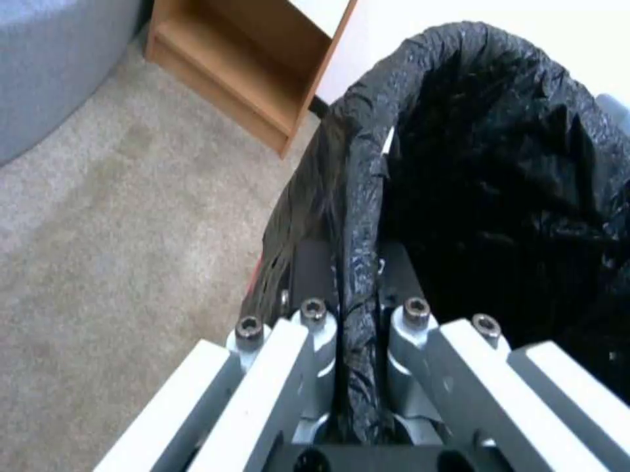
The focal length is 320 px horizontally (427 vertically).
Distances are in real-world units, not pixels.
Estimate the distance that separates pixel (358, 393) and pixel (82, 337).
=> 466mm.
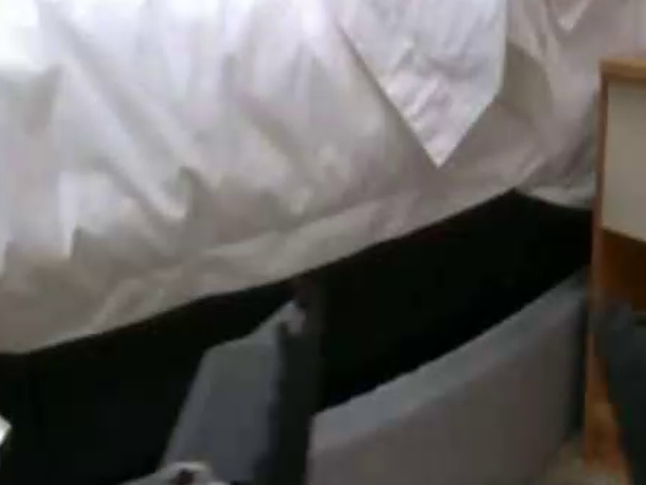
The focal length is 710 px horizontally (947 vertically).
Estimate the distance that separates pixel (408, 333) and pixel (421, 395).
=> 61mm.
